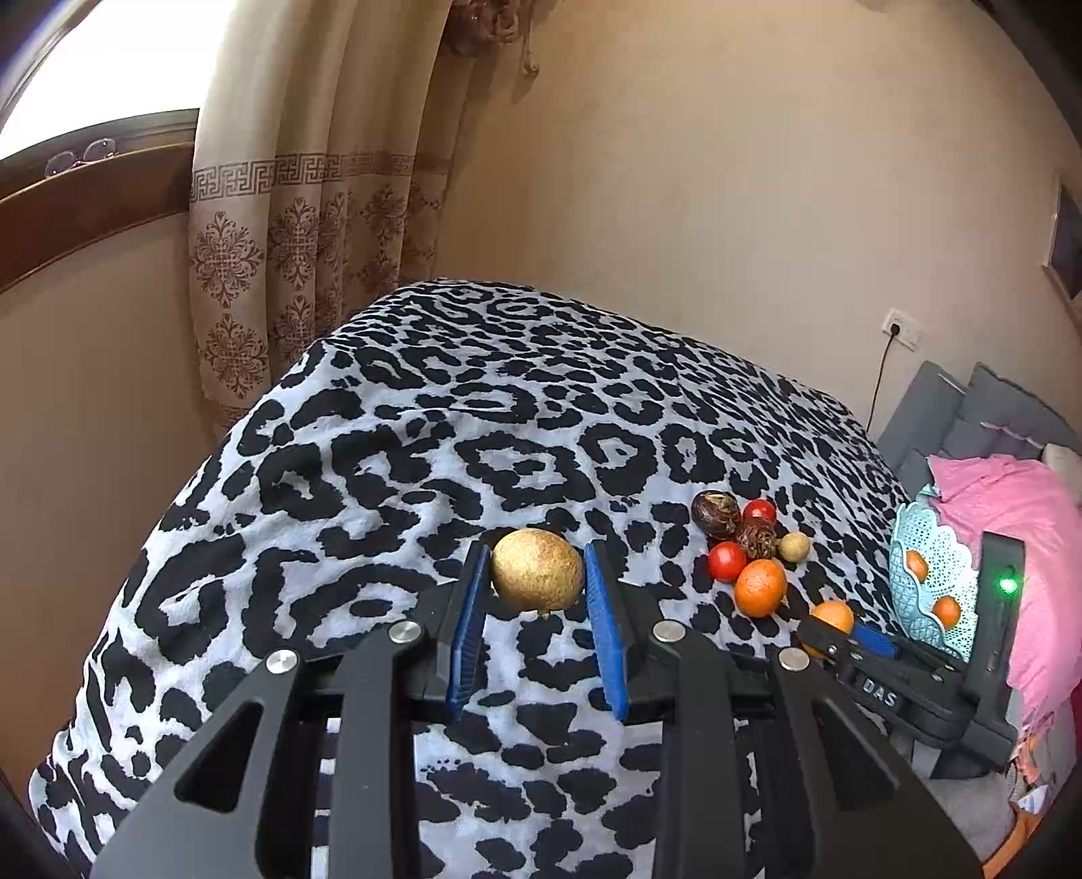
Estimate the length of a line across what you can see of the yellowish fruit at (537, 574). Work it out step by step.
Physical span: about 2.4 cm
Edges: (535, 610), (540, 529)
Span in pixels = sqrt((540 - 535)^2 + (610 - 529)^2) = 81 px
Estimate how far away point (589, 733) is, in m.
0.165
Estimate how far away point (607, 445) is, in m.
0.341
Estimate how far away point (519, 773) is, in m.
0.142
